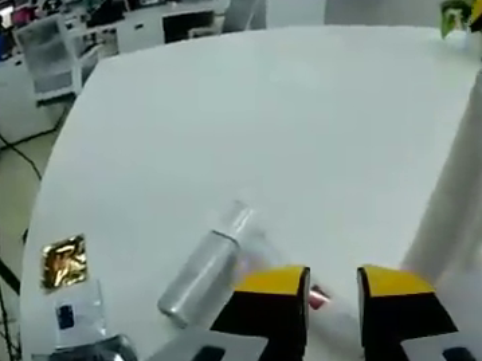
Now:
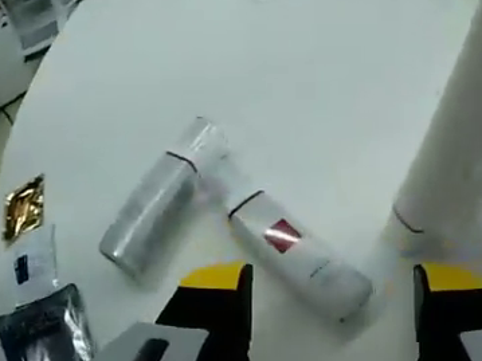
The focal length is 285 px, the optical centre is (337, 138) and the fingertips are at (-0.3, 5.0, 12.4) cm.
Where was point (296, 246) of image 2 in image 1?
[326, 304]
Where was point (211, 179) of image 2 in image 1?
[250, 251]
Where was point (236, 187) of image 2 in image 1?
[273, 259]
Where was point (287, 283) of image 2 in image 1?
[319, 333]
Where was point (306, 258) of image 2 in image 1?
[334, 313]
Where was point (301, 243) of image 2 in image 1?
[330, 302]
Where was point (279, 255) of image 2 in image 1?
[314, 311]
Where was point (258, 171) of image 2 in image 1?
[288, 245]
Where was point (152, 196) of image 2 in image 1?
[204, 266]
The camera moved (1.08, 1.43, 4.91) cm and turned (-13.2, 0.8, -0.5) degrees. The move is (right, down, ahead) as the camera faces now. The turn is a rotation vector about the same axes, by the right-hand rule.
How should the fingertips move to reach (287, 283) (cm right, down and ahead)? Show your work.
Match in image 1: (319, 333)
Lens distortion: too large to triangulate
Estimated depth ≈ 13.0 cm
Right of the camera ≈ -2.5 cm
Down from the camera ≈ 7.4 cm
Offset = (right, down, depth) − fingertips = (-2.5, 7.4, 13.0) − (-0.3, 5.0, 12.4) = (-2.2, 2.4, 0.6) cm
If I closed now, would that point be between the fingertips? no
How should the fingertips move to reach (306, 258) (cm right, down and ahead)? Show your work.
Match in image 1: (334, 313)
Lens distortion: too large to triangulate
Estimated depth ≈ 12.9 cm
Right of the camera ≈ -1.5 cm
Down from the camera ≈ 5.8 cm
Offset = (right, down, depth) − fingertips = (-1.5, 5.8, 12.9) − (-0.3, 5.0, 12.4) = (-1.2, 0.8, 0.5) cm
If I closed now, would that point be between the fingertips? yes
